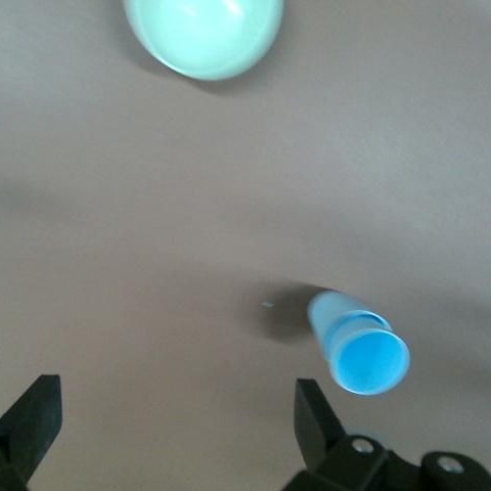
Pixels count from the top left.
Looking down the gripper's axis, how far ahead of the tips is the pale green bowl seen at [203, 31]? In millimetres, please. Leave out the unit.
Answer:
257
To get my fingers lined up with the pale green bowl, which way and how far do I move sideways? In millimetres, please. Leave out the unit. Count right as positive.
Answer:
9
